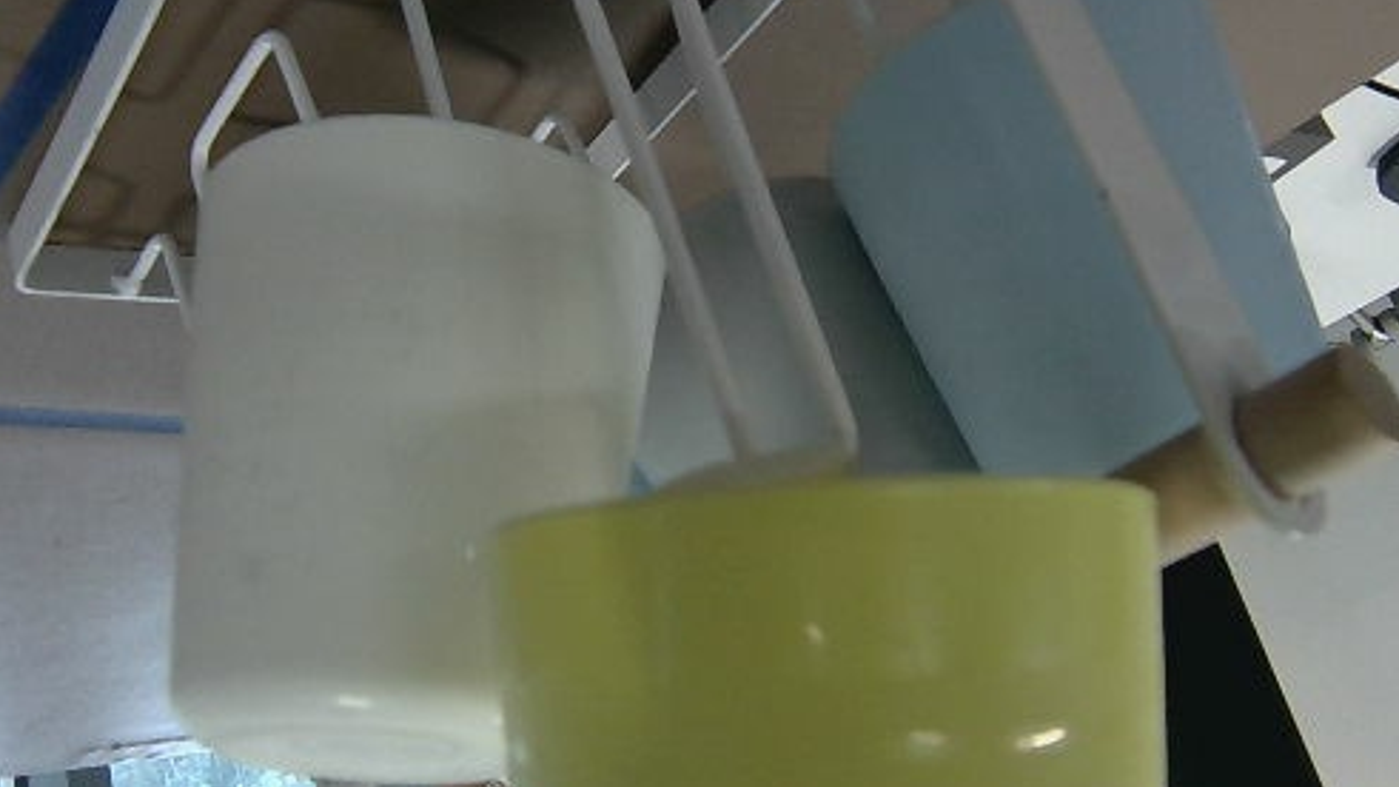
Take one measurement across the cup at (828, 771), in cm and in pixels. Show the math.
True size ~ 5.0 cm
Edge pixels: (513, 780), (1160, 762)
Size in pixels = sqrt((1160 - 513)**2 + (780 - 762)**2) = 647 px
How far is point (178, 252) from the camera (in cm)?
32.0
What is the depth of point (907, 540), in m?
0.087
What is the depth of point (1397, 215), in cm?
93.9
